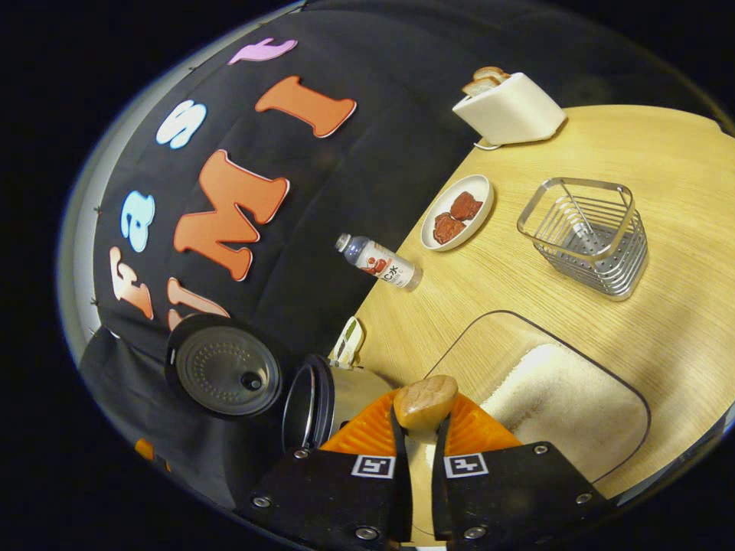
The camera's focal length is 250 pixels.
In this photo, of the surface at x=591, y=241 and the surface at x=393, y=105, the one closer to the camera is the surface at x=591, y=241.
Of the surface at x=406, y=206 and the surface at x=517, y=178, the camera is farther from the surface at x=406, y=206.
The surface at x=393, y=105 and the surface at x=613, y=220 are 0.681 m apart.
